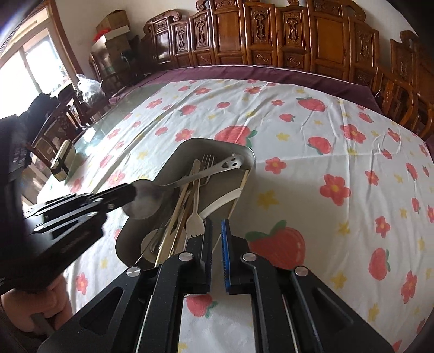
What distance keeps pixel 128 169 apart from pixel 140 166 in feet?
0.120

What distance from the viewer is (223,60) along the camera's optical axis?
3.390 feet

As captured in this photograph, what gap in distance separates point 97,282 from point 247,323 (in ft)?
0.819

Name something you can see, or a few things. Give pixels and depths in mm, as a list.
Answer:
- beige plastic fork [194, 221]: 209 mm
- steel spoon [144, 202]: 174 mm
- cloth [325, 152]: 258 mm
- steel fork [207, 160]: 280 mm
- metal tray [173, 160]: 252 mm

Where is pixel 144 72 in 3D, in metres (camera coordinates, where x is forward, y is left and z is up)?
(1.417, 0.790, 1.218)

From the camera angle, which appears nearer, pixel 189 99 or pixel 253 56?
pixel 189 99

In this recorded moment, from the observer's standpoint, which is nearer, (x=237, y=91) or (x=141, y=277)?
(x=141, y=277)

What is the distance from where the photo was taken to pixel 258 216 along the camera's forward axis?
22.1cm

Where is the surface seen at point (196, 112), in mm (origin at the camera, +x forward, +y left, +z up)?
(413, 51, 186)

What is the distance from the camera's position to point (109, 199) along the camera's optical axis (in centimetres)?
13.3

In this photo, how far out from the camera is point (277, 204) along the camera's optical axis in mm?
225

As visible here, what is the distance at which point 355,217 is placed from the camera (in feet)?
0.591

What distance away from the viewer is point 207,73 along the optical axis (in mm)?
947

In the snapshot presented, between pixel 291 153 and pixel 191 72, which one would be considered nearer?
pixel 291 153

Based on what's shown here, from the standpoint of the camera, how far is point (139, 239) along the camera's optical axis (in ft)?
0.682

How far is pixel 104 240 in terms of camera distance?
0.246 metres

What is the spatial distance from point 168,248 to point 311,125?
35.6 centimetres

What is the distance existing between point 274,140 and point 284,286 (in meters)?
0.280
